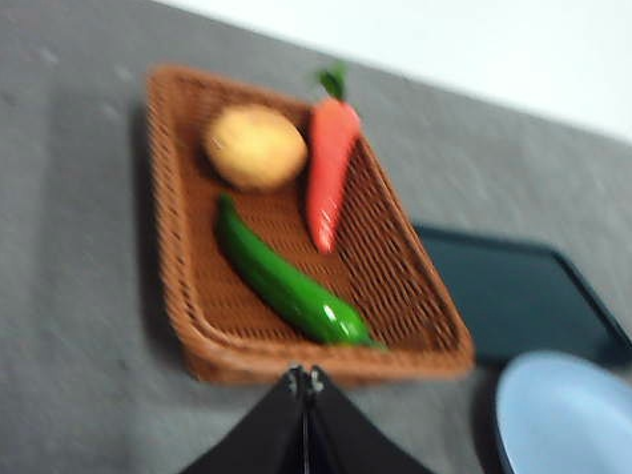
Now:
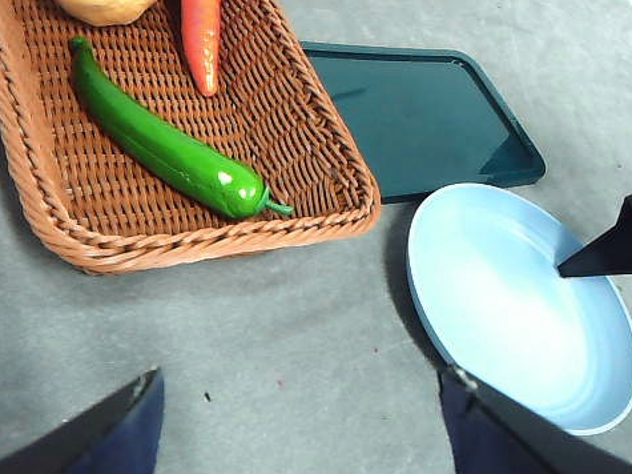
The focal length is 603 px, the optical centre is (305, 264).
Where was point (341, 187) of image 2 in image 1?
[435, 334]
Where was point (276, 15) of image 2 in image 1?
[388, 193]
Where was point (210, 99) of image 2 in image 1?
[323, 254]
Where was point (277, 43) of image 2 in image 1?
[387, 214]
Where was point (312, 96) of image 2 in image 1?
[414, 257]
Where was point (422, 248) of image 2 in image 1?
[512, 414]
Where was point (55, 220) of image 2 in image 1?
[190, 317]
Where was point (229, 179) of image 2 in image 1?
[333, 314]
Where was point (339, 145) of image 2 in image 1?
[437, 300]
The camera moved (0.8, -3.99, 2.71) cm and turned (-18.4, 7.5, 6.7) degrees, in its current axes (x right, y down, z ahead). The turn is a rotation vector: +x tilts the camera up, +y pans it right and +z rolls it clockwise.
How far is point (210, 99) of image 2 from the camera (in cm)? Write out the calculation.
In image 1: (323, 254)
Lens distortion: small
Corrected for the turn = (323, 254) rotated by (18.4, -7.5, -6.7) degrees = (229, 54)
Disparity in y = 54 - 99 = -45 px
Pixels from centre = 54 - 264 = -210 px
Depth = (focal length * move down - pixels from centre * move ahead) / disparity = (603 * (-3.99) - (-210) * 2.71) / (-45) = (-2405.97 - (-569.1)) / (-45) = -1836.87 / (-45) = 40.8 cm
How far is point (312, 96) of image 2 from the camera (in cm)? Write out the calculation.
In image 1: (414, 257)
Lens distortion: small
Corrected for the turn = (414, 257) rotated by (18.4, -7.5, -6.7) degrees = (324, 49)
Disparity in y = 49 - 96 = -47 px
Pixels from centre = 49 - 264 = -215 px
Depth = (focal length * move down - pixels from centre * move ahead) / disparity = (603 * (-3.99) - (-215) * 2.71) / (-47) = (-2405.97 - (-582.65)) / (-47) = -1823.32 / (-47) = 38.8 cm
